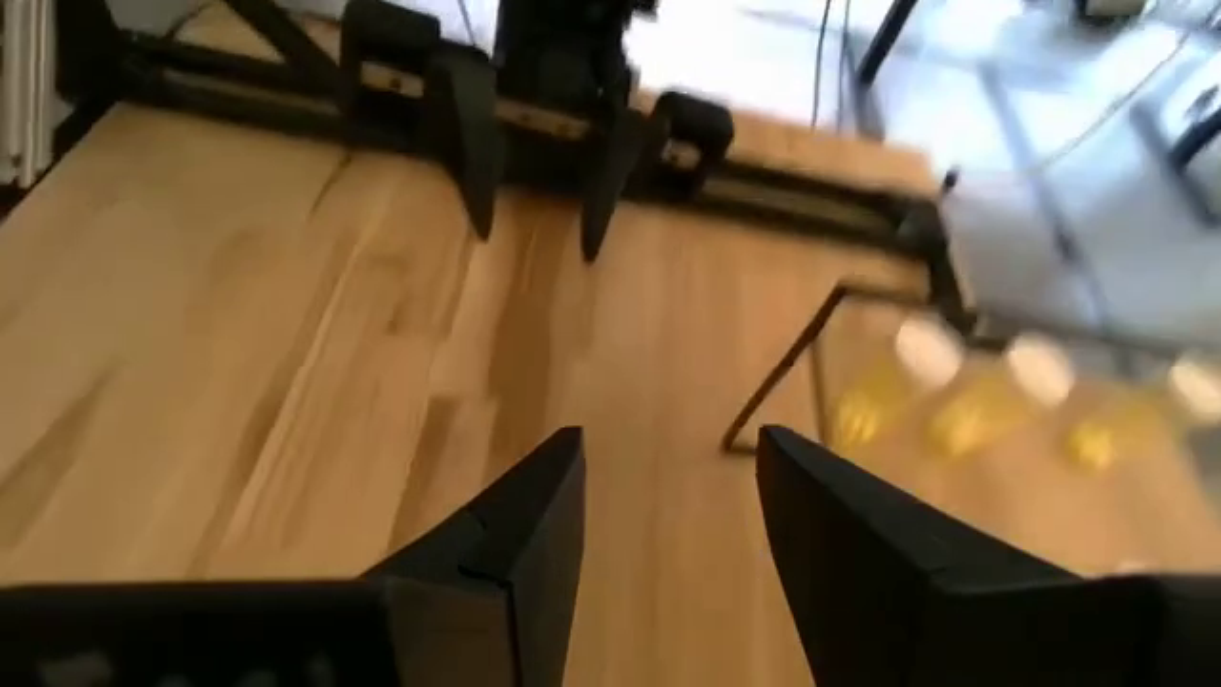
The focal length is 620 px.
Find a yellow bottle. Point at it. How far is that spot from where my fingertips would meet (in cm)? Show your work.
Where the fingertips would meet: pixel (682, 448), depth ≈ 10.9 cm
Yellow bottle: pixel (1019, 388), depth ≈ 24.4 cm
Ahead = object depth − fingertip depth = 24.4 − 10.9 = 13.5 cm
Right of the fingertips ≈ 14.8 cm
Down from the fingertips ≈ -0.1 cm
Straight-line distance = √(ahead² + right² + down²) = √(13.5² + 14.8² + (-0.1)²) = 20.0 cm
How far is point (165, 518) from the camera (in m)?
0.338
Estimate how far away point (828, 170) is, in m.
0.633
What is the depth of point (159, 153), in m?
0.481
